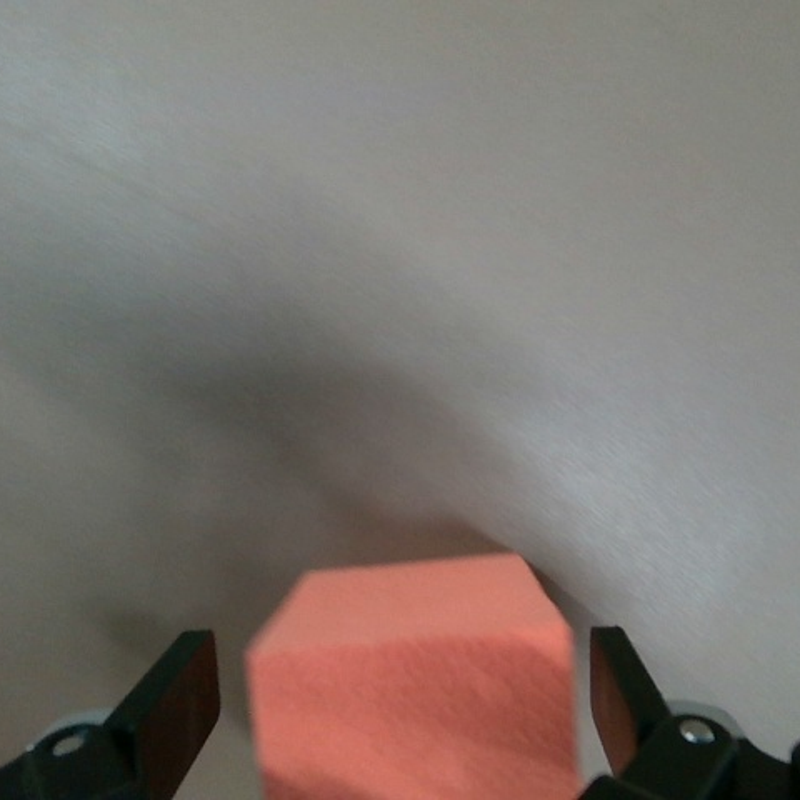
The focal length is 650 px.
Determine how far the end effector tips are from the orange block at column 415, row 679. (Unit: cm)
approx. 5.0 centimetres
